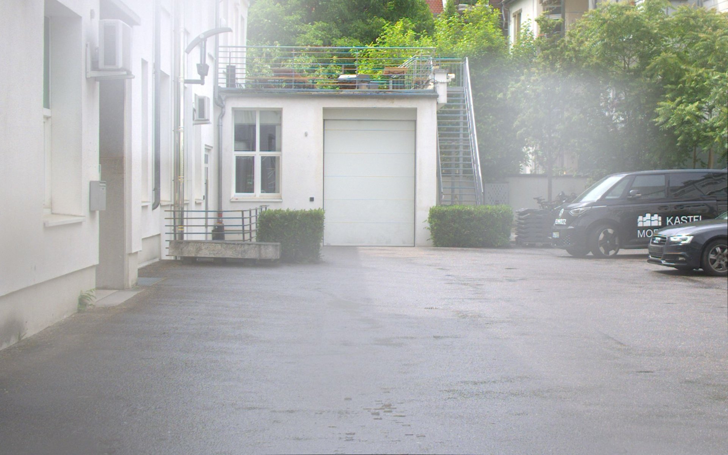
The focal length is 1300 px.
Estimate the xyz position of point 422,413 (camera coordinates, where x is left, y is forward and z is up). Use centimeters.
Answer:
(-37, 794, -116)

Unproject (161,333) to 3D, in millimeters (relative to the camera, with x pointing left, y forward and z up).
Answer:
(1853, 12017, -1019)

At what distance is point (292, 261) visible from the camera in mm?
22588

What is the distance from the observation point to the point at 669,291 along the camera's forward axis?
17.7 m

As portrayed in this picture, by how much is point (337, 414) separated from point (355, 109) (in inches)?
1051

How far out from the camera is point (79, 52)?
13.6m

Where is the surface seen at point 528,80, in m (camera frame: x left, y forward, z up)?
(-5.09, 39.60, 4.30)

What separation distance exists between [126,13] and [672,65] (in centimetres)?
2605

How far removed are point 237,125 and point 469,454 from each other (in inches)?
1082

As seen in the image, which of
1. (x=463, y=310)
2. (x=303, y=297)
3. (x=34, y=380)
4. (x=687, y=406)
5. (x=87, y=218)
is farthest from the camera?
(x=303, y=297)

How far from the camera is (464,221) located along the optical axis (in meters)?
31.8

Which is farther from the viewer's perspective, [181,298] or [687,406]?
[181,298]

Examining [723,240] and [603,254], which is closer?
[723,240]

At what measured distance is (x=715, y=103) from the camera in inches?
1649

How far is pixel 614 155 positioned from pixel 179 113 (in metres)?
21.0

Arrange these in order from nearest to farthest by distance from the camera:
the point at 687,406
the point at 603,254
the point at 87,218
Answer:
the point at 687,406
the point at 87,218
the point at 603,254

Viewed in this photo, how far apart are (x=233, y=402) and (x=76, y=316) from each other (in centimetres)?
518

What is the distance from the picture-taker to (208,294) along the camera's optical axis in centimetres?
1600

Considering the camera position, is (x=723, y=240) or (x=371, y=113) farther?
(x=371, y=113)

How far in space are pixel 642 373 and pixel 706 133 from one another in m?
32.3

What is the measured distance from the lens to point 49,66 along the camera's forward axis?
463 inches

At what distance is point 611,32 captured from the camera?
4009 cm

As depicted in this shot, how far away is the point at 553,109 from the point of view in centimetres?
3906
